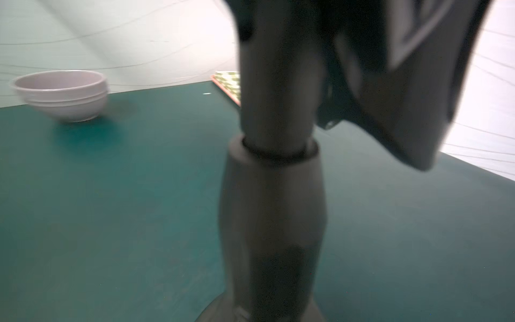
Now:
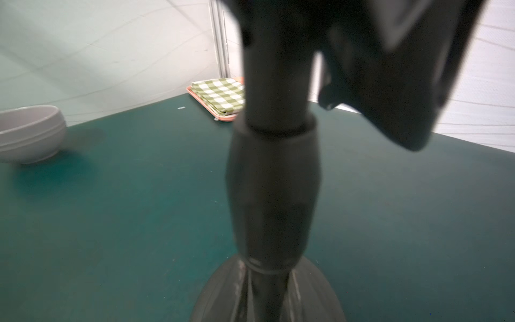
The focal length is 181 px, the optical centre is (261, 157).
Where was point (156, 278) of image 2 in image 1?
[203, 231]
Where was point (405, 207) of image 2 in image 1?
[409, 208]
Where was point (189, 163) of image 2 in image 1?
[220, 145]
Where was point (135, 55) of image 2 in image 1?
[169, 37]
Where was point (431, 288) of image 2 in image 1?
[427, 270]
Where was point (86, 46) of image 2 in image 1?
[128, 21]
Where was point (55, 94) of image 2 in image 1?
[94, 63]
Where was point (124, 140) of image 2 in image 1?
[157, 115]
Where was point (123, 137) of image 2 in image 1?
[156, 113]
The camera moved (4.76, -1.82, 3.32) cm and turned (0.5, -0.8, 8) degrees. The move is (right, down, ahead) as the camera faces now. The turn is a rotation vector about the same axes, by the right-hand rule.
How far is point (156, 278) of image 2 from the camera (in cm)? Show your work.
Same point in image 1: (203, 231)
Lens distortion: small, but non-square pixels can throw off triangulation
Estimated depth ≈ 16.9 cm
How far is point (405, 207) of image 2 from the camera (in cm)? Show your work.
Same point in image 1: (409, 208)
Lens distortion: small
With the camera's turn undone = (409, 208) rotated by (-0.5, 0.8, -8) degrees = (419, 189)
Parallax in y = 189 - 207 = -18 px
Pixels from centre = 189 - 157 = 32 px
Depth = (focal length · move down - pixels from centre · move ahead) / parallax = (181 · (-1.82) - 32 · 3.32) / (-18) = (-329.42 - 106.24) / (-18) = -435.66 / (-18) = 24.2 cm
